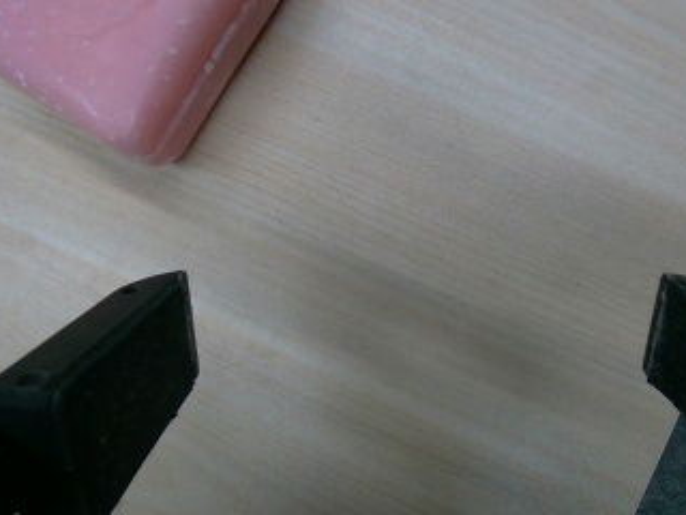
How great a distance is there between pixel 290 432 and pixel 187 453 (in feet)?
0.100

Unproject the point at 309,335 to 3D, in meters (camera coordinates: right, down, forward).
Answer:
(-0.009, 0.022, 0.132)

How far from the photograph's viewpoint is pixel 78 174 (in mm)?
140

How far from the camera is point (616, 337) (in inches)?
4.77

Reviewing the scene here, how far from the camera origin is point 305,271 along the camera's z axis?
0.132 meters

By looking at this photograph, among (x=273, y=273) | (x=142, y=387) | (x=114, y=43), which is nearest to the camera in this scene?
(x=142, y=387)

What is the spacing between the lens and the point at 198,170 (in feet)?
0.446

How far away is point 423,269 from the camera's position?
128mm

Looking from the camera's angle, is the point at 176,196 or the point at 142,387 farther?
the point at 176,196

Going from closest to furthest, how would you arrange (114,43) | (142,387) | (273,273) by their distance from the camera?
(142,387), (114,43), (273,273)

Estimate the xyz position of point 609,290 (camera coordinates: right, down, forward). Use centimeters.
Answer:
(7.3, 0.9, 12.1)

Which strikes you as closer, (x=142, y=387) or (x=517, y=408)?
(x=142, y=387)

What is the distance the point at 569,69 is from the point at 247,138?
91 mm

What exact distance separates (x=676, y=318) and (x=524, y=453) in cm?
6.5

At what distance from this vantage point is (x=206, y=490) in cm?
13.5

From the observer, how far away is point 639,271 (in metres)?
0.120

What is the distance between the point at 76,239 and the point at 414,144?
0.101m

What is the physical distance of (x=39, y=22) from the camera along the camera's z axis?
11.0cm

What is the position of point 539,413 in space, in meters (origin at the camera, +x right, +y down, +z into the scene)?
(0.054, 0.043, 0.124)

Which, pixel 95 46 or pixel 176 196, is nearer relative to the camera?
pixel 95 46

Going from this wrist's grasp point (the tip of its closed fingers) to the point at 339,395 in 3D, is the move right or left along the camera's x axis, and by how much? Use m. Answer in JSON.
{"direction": "left", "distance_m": 0.018}

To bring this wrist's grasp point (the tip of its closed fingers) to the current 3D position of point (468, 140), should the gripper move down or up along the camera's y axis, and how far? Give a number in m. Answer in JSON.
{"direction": "up", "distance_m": 0.039}

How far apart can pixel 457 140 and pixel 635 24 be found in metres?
0.058

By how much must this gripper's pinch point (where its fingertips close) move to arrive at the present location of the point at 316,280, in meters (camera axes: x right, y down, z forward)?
(-0.025, 0.000, 0.020)

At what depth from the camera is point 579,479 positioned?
0.402 feet

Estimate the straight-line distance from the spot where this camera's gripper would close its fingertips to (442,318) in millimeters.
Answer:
21

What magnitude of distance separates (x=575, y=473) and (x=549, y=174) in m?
0.082
